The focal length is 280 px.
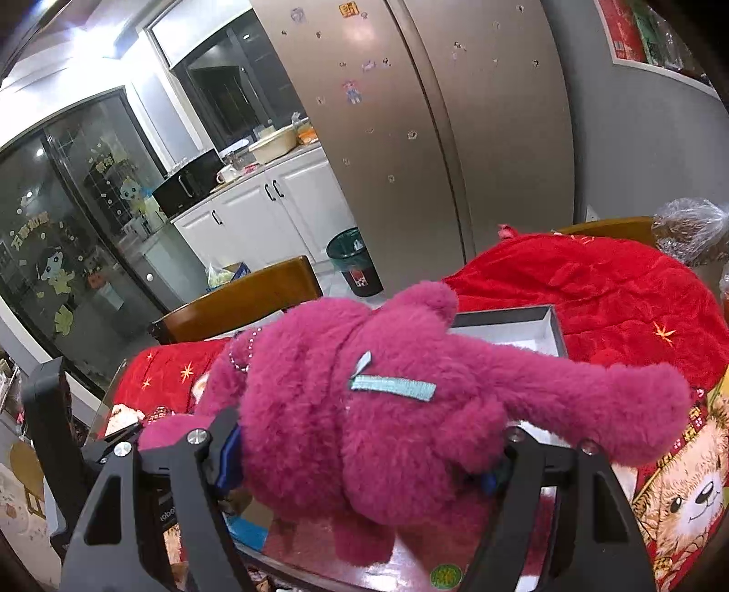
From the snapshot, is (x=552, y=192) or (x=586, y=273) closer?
(x=586, y=273)

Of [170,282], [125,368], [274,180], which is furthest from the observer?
[170,282]

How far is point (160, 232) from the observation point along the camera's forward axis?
173.0 cm

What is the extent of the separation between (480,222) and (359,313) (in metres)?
1.032

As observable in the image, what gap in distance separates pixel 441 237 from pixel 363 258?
407mm

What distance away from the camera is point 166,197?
1.486m

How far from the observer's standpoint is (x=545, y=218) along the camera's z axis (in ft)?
2.889

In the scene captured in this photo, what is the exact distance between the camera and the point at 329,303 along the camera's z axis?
107 millimetres

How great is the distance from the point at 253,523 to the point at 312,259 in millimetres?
1669

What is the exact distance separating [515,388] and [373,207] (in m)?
1.013

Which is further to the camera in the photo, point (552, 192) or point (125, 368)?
point (552, 192)

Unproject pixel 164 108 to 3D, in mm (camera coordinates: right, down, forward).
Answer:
(-1434, -1455, 1312)

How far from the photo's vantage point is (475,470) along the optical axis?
0.063m

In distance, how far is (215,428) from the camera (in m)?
0.079

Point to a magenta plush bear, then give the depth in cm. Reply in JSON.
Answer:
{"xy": [387, 392], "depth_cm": 7.7}

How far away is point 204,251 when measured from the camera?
1.790 m

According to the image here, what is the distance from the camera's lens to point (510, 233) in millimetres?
243

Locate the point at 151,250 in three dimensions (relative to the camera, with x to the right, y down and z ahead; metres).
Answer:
(-1.526, -0.399, 1.641)

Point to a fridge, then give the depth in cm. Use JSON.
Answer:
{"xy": [433, 137], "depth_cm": 77.6}
